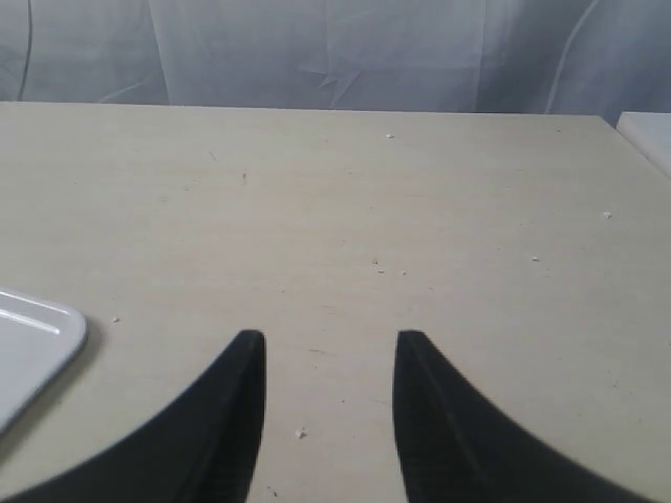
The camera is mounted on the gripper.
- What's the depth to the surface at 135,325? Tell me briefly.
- Estimated at 35.3 centimeters.
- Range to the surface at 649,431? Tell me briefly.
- Roughly 29.8 centimeters.
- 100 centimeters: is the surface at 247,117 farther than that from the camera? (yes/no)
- no
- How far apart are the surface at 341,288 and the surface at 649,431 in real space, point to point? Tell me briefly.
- Estimated: 21.0 centimeters.
